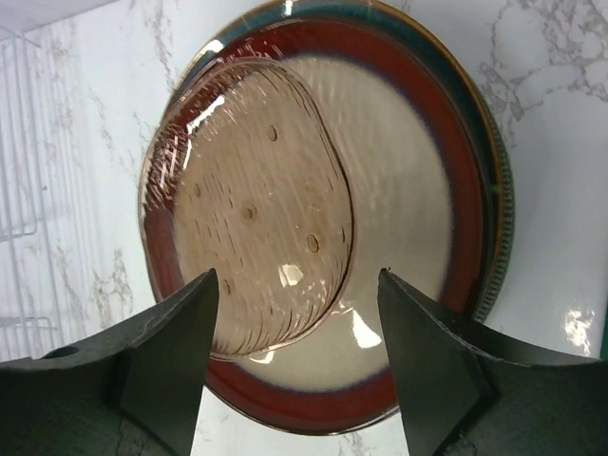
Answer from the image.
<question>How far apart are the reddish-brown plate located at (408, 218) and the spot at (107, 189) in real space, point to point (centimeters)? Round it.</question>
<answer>Around 30 centimeters, point to point.</answer>
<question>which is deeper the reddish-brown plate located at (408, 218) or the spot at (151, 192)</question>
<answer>The spot at (151, 192) is farther.</answer>
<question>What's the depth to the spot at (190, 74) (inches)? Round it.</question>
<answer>I'd say 8 inches.</answer>
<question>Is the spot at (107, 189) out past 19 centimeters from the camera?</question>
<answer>Yes.</answer>
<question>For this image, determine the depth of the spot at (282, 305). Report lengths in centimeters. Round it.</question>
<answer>Close to 19 centimeters.</answer>
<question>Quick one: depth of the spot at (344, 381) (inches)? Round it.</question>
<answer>It's about 7 inches away.</answer>
